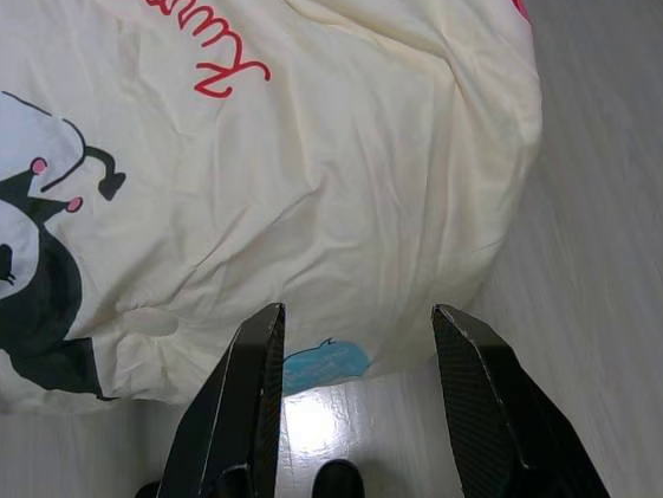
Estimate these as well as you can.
Give me the range from the camera to the spot at pixel x=65, y=135. No need to be exact. about 305 mm
Estimate the distance between the camera and the spot at pixel x=359, y=398. No need to be exact. about 665 mm
camera to the spot at pixel x=625, y=441 longer than camera to the spot at pixel x=557, y=182? no
Tell me how far into the scene the spot at pixel x=543, y=400 sits, measured from the camera. No need to be exact. about 79 mm
How far back from the lens is the spot at pixel x=316, y=7? No need to be exact. about 323 mm
I'd like the distance from the camera to the spot at pixel x=320, y=26. No need to be exact. about 319 mm
